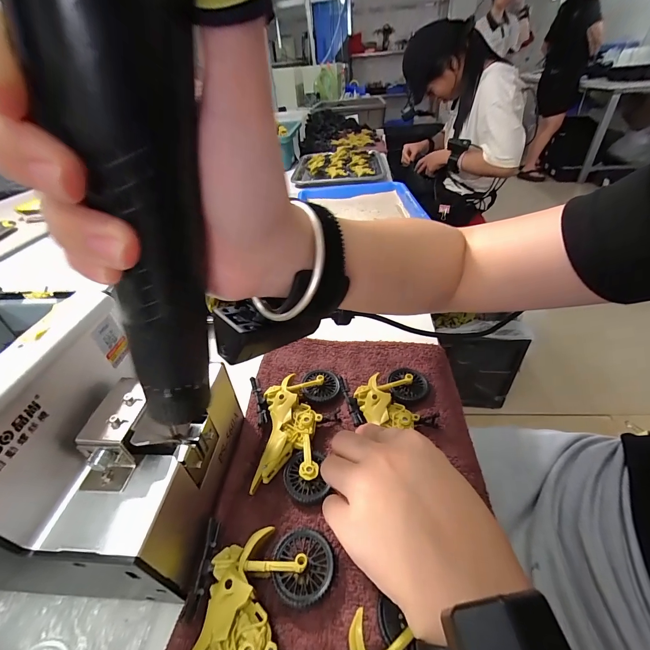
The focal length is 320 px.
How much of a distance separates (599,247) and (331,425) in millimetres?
240

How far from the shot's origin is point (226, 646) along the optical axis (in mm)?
162

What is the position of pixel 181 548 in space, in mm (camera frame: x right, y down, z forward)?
(-86, 135, 192)

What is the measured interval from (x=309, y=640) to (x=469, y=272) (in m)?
0.271

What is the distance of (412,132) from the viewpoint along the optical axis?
7.719 ft

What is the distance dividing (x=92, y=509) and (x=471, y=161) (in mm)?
1246

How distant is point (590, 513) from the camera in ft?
1.001

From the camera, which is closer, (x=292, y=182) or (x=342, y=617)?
(x=342, y=617)

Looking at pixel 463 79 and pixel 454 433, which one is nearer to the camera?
pixel 454 433

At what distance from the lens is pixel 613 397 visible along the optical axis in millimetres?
1080

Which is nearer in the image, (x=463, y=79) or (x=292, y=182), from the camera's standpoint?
(x=292, y=182)

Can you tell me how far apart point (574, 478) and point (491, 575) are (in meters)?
0.308

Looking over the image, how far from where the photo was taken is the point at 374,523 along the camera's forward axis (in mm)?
157

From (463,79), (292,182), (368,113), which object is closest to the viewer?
(292,182)

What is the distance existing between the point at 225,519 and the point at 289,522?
43 millimetres

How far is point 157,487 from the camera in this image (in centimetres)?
16.8

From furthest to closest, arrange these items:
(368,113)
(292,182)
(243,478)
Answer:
(368,113)
(292,182)
(243,478)

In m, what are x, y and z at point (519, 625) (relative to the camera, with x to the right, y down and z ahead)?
(0.053, 0.082, 0.086)

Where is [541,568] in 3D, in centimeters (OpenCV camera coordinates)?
(20.8, 23.4, 30.6)

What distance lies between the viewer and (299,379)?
32.1 centimetres

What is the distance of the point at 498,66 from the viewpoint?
966mm

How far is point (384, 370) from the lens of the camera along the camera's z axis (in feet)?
1.061

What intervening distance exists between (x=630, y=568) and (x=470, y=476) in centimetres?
16.8
